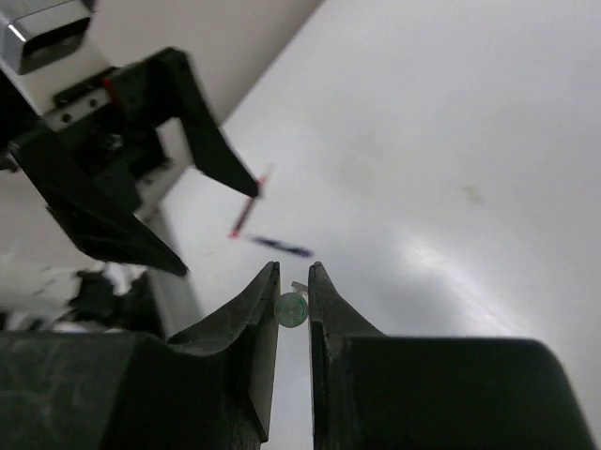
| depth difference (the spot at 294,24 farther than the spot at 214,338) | 742 mm |
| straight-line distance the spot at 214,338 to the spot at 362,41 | 634 mm |
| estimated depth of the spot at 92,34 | 646 mm |
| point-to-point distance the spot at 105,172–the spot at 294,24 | 691 mm |
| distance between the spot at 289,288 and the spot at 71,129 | 318 mm |
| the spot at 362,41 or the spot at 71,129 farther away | the spot at 362,41 |
